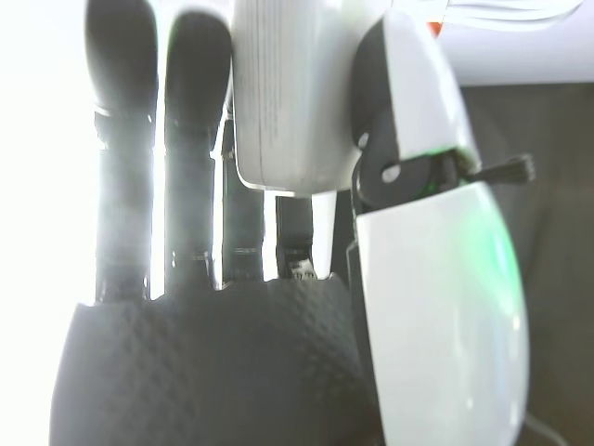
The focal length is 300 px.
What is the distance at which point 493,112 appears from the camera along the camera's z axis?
55.9 cm

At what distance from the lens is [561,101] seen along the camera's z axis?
1.620ft

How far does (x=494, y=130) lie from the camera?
0.569 metres

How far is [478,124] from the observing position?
0.583 meters
